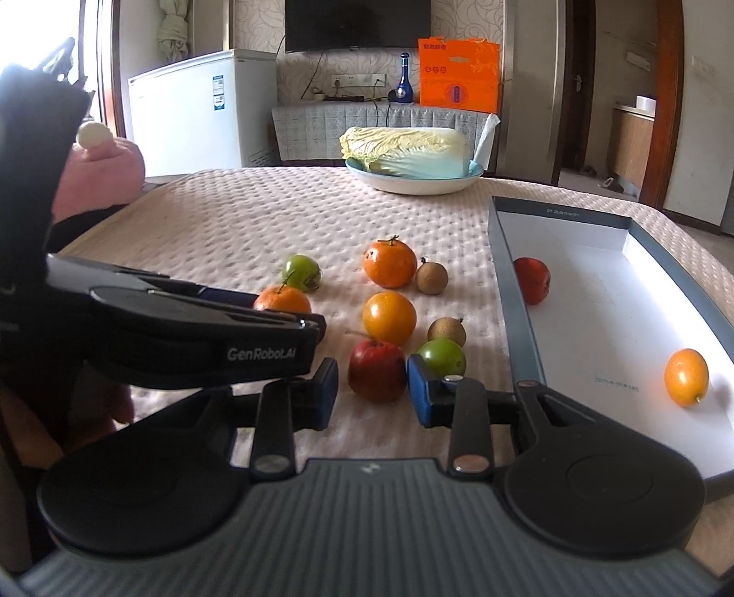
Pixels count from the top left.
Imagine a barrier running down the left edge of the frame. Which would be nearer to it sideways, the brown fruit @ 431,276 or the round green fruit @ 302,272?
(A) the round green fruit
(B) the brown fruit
A
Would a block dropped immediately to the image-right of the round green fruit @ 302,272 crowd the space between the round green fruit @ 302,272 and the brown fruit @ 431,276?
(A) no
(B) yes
B
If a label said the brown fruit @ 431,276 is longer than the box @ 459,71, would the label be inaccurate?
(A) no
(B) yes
B
